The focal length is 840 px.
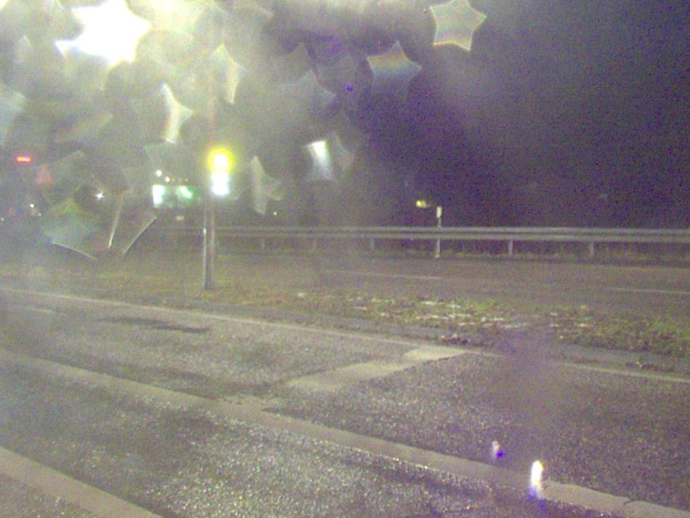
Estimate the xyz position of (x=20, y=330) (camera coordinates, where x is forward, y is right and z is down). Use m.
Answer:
(9.76, -3.64, 0.76)

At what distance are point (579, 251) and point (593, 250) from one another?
176 cm

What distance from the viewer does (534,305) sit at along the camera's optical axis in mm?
10941

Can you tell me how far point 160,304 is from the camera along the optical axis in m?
11.8

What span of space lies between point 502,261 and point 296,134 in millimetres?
26879

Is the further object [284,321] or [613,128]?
[613,128]

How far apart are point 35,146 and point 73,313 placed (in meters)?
23.0

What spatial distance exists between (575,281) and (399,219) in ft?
40.1

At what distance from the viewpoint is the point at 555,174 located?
25.9m

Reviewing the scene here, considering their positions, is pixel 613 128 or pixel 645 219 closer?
pixel 645 219

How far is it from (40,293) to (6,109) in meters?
20.5

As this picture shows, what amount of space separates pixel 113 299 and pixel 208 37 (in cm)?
395

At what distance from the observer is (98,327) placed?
9807 mm

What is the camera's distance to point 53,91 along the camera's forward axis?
106 ft

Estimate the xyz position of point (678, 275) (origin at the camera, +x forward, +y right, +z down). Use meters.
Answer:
(15.16, 6.11, 0.30)

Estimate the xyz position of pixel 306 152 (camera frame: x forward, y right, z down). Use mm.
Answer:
(45630, -2057, -5663)

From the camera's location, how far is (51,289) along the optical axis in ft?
45.6

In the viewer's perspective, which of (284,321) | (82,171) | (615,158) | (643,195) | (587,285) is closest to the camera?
(284,321)

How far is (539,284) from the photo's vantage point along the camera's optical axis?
44.9 feet

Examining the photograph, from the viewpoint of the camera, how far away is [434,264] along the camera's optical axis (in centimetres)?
1942

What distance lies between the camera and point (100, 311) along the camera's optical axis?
1144 centimetres

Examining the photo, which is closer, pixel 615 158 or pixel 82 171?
pixel 82 171

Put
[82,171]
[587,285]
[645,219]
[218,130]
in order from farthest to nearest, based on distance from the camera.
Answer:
[82,171], [645,219], [587,285], [218,130]
